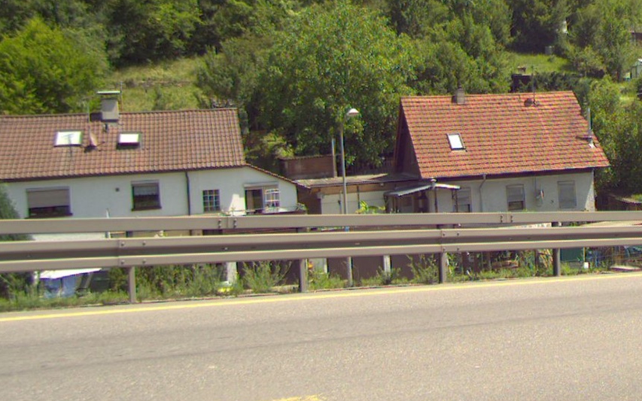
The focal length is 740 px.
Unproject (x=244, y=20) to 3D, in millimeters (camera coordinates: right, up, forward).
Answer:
(-5975, 14099, 62302)

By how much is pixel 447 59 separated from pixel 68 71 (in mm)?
23007

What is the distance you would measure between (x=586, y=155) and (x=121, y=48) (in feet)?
147

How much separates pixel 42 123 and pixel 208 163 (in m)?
8.11

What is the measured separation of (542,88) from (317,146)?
14274mm

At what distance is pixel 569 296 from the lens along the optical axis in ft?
26.7

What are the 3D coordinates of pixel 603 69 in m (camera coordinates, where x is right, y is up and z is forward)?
(25.07, 11.22, 62.47)

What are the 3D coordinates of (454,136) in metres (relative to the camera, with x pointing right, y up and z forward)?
(7.18, 3.30, 39.43)

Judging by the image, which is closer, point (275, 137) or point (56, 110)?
point (56, 110)

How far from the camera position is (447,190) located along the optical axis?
38.9 metres

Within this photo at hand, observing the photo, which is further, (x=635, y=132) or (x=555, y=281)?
(x=635, y=132)

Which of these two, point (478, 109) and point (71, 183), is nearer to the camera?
point (71, 183)

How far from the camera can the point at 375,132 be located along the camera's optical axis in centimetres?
4703

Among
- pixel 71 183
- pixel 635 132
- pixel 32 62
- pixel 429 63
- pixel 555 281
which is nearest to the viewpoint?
pixel 555 281

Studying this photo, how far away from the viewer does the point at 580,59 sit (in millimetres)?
72249

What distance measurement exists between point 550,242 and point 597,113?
33298mm

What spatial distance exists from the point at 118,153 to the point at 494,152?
60.8 ft

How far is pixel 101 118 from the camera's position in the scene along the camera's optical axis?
38819 millimetres

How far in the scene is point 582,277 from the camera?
9.39 metres

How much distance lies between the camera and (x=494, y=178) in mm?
39097

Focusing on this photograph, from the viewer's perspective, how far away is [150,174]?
3704cm

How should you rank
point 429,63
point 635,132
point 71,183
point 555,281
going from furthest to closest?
point 429,63, point 635,132, point 71,183, point 555,281

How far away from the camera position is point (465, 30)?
188ft
